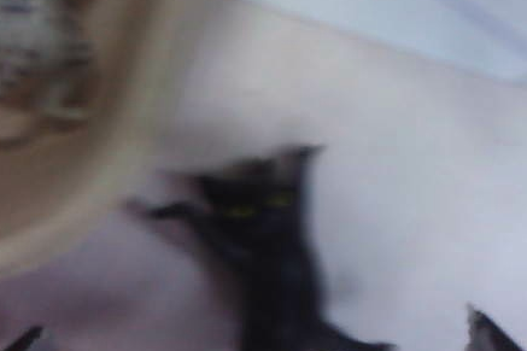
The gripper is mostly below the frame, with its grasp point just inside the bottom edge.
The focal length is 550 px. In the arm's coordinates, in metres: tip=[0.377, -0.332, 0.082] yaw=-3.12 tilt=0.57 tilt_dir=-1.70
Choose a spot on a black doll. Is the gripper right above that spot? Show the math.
Black doll: at (264, 251)
Where the gripper would land: (256, 288)
Gap right in the image ≈ 0.001 m
Gap up in the image ≈ 0.008 m
Image right, in the arm's axes = (cos(yaw), sin(yaw)) = (cos(-3.12), sin(-3.12)) = (-1.000, -0.022)
Image up, in the arm's axes = (-sin(yaw), cos(yaw)) = (0.022, -1.000)
Move = gap right × image right + gap up × image up = 0.001 × (-1.000, -0.022) + 0.008 × (0.022, -1.000) = (-0.001, -0.008) m
Target = tip + move = (0.377, -0.332) + (-0.001, -0.008) = (0.376, -0.340) m
Distance to move = √((-0.001)² + (-0.008)²) = 0.008 m
Lined up (within 0.02 m)? 0.008 < 0.02, so yes
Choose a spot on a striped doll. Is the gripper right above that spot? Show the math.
Striped doll: at (28, 7)
Where the gripper would land: (256, 288)
Gap right in the image ≈ -0.050 m
Gap up in the image ≈ 0.060 m
Image right, in the arm's axes = (cos(yaw), sin(yaw)) = (cos(-3.12), sin(-3.12)) = (-1.000, -0.022)
Image up, in the arm's axes = (-sin(yaw), cos(yaw)) = (0.022, -1.000)
Move = gap right × image right + gap up × image up = -0.050 × (-1.000, -0.022) + 0.060 × (0.022, -1.000) = (0.051, -0.059) m
Target = tip + move = (0.377, -0.332) + (0.051, -0.059) = (0.428, -0.391) m
Distance to move = √(0.051² + (-0.059)²) = 0.078 m
Lined up (within 0.02 m)? 0.078 ≥ 0.02, so no
